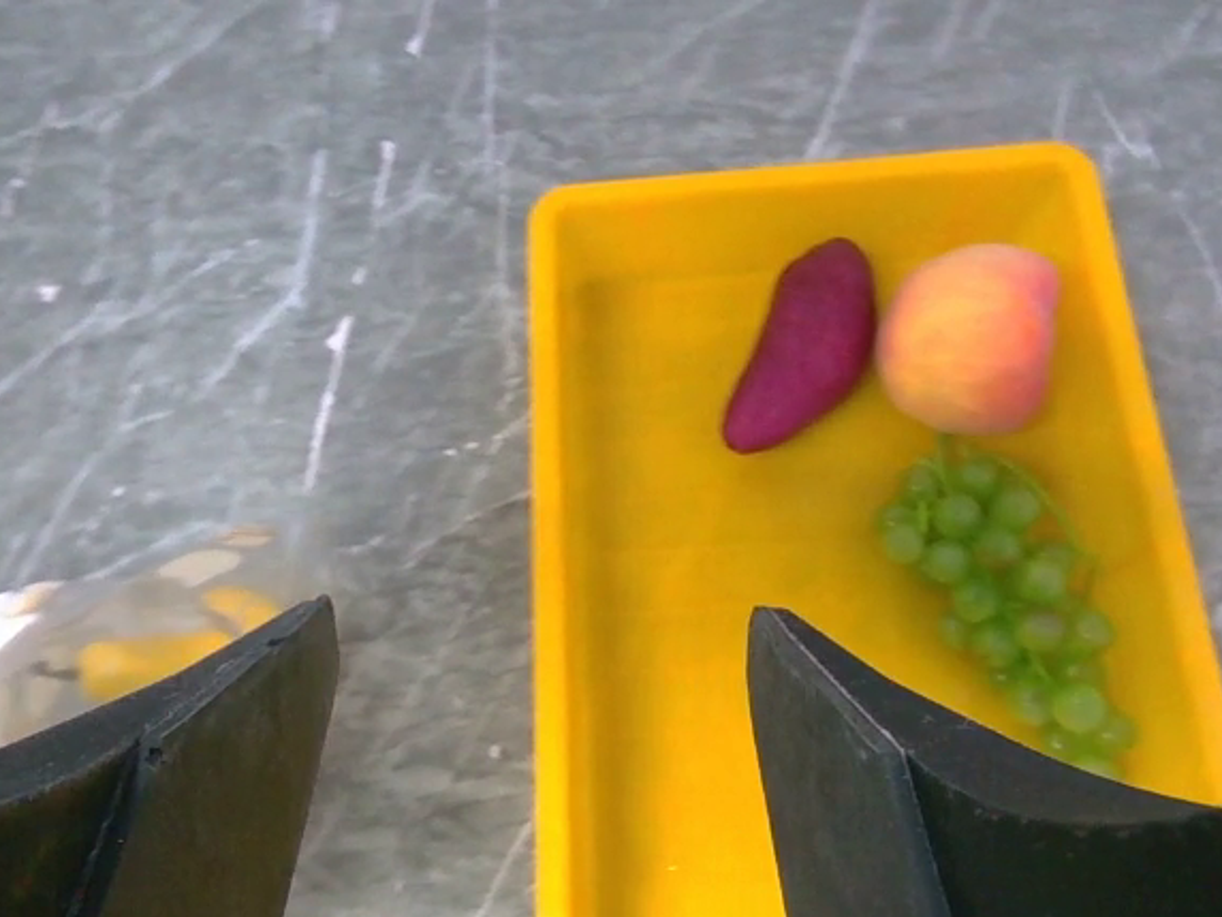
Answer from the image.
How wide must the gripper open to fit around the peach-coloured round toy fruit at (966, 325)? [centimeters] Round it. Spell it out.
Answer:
seven centimetres
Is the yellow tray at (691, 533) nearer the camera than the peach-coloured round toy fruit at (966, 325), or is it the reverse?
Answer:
the peach-coloured round toy fruit
